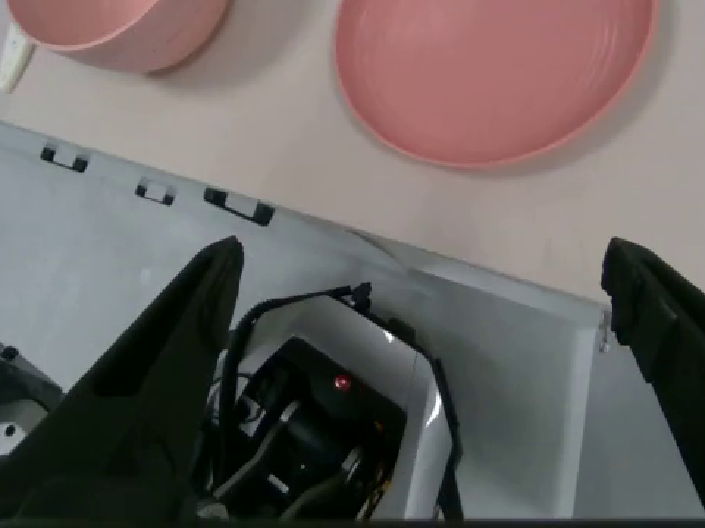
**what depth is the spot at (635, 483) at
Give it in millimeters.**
829 millimeters

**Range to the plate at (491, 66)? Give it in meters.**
0.264 meters

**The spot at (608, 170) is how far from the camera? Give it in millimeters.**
230 millimeters

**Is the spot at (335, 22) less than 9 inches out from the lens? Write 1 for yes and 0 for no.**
0

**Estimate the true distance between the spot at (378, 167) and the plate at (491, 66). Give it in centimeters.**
8.5 centimeters

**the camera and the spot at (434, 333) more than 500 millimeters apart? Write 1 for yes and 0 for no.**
1

